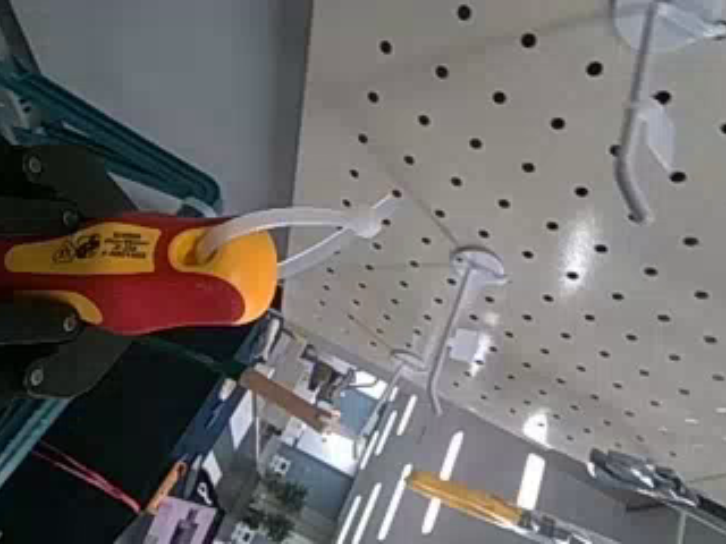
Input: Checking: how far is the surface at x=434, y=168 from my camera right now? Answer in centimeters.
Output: 27.5 cm
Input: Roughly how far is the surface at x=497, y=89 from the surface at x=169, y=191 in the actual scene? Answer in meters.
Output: 0.159 m
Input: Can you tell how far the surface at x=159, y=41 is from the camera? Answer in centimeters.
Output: 32.8 cm
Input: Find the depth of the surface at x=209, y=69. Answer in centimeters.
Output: 32.9 cm
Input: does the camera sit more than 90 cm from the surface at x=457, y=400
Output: no
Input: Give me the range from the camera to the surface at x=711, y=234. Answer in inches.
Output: 9.3 in
